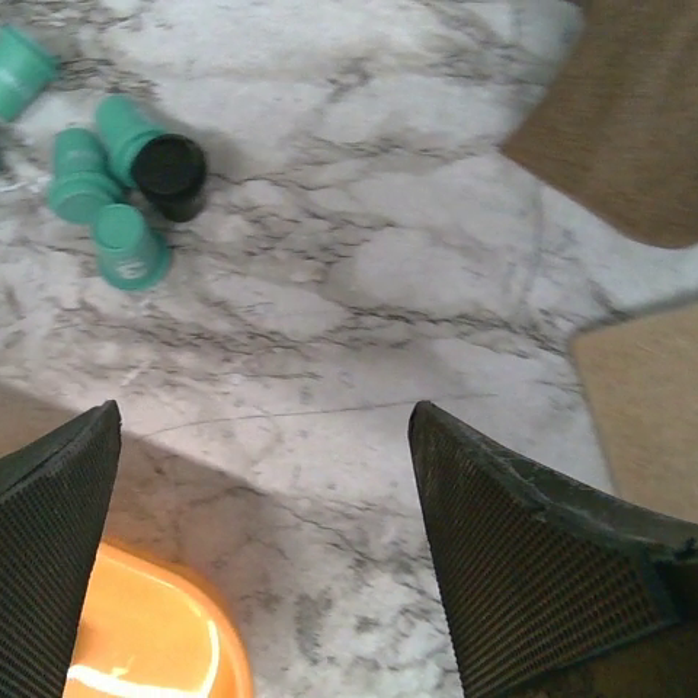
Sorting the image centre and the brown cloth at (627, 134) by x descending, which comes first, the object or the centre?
the object
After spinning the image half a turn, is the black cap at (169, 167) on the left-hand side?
no
